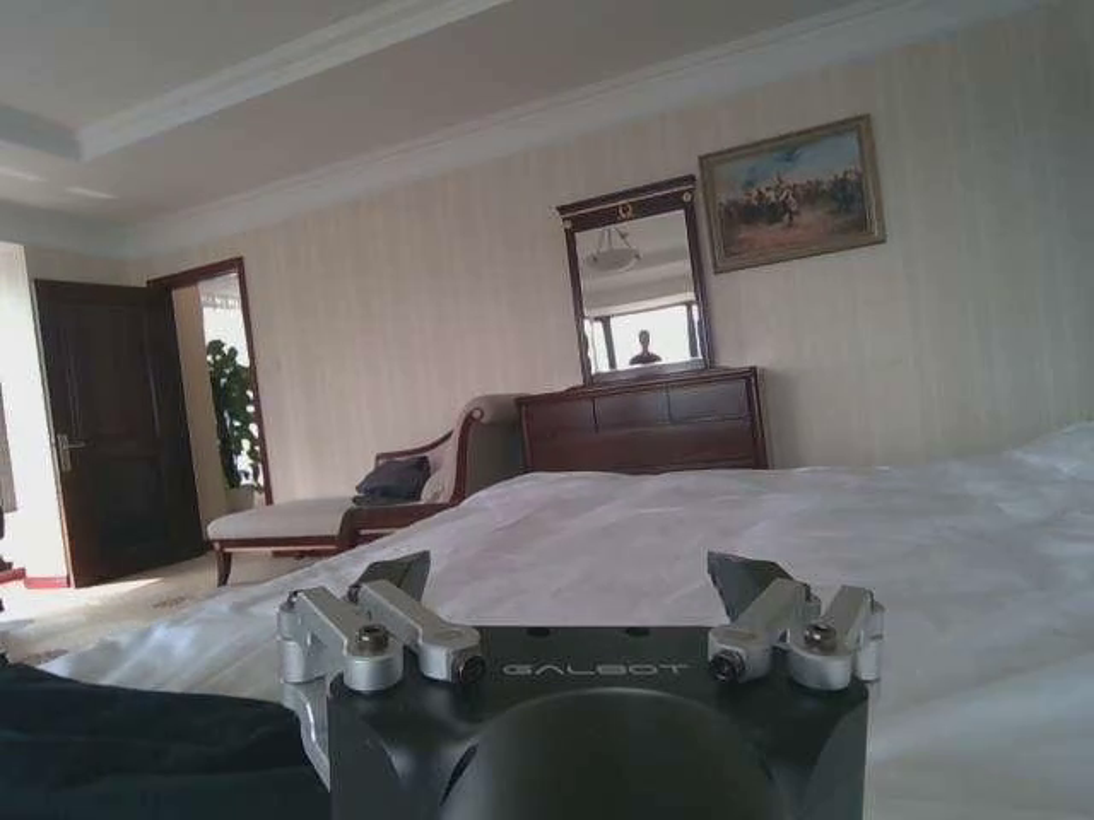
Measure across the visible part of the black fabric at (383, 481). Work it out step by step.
Actual size ≈ 39.4 cm
Edge pixels: (358, 484), (427, 477)
Apparent size = √((427 − 358)² + (484 − 477)²) = 69 px
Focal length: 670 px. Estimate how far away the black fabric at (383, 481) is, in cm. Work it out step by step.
Distance from the camera = focal length × actual size ÷ apparent size = 670 × 39.4 ÷ 69 = 382.6 cm
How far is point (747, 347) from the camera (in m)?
3.424
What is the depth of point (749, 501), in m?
1.058
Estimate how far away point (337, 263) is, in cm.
432.5
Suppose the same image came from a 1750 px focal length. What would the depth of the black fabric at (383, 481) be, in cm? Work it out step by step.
Distance from the camera = focal length × actual size ÷ apparent size = 1750 × 39.4 ÷ 69 = 999.3 cm
